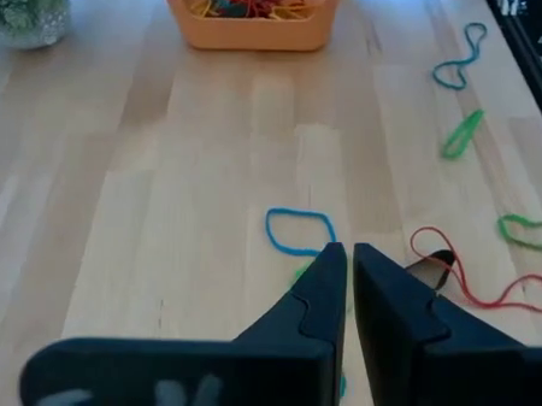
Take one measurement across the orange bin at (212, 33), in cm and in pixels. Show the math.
Actual size ~ 18.1 cm
Edge pixels: (172, 11), (335, 11)
Size in the image = 335 - 172 = 163 px
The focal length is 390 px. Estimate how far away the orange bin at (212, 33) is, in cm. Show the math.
Distance = focal length * actual size / size in the image = 390 * 18.1 / 163 = 43.3 cm
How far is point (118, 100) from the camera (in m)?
0.431
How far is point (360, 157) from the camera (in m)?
0.398
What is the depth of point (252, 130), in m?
0.413
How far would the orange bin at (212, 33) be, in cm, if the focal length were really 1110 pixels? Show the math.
Distance = focal length * actual size / size in the image = 1110 * 18.1 / 163 = 123.3 cm
